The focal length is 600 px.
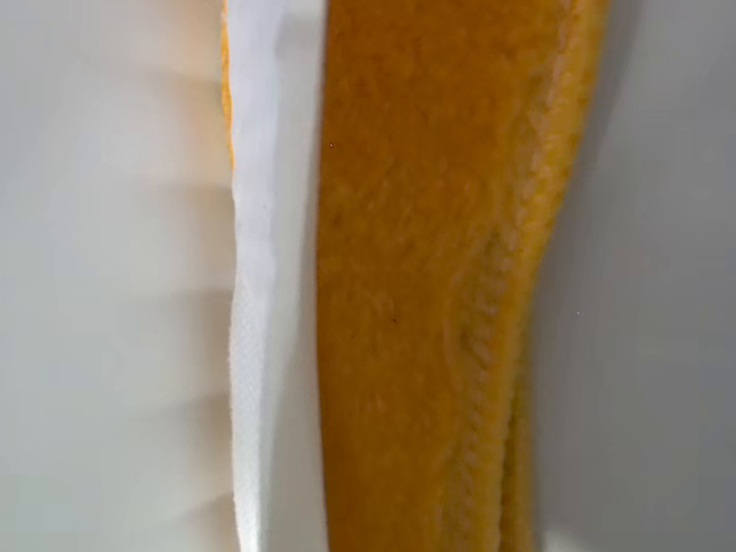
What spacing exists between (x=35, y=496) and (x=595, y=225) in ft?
0.35

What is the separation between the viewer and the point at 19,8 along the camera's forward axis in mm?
103

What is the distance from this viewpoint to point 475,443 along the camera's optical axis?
95 millimetres

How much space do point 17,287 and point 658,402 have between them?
0.357 feet

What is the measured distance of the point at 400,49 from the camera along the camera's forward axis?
9.4cm

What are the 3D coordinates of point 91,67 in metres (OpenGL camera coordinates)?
(-0.053, 0.037, -0.110)

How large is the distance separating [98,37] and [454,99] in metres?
0.07

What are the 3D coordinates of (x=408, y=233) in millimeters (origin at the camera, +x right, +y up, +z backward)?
(6, 6, -96)

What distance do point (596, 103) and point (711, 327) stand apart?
3.6cm

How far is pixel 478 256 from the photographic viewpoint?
93 millimetres

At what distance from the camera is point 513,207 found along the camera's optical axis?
0.300 feet

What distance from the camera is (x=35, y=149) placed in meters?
0.10

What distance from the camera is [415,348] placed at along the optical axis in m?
0.10

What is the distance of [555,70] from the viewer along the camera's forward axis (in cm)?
8.9

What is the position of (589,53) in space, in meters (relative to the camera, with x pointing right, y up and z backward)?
(0.031, 0.029, -0.090)

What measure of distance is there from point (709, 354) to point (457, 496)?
0.04 metres

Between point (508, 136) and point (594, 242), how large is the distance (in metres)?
0.02

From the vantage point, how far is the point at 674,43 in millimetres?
92
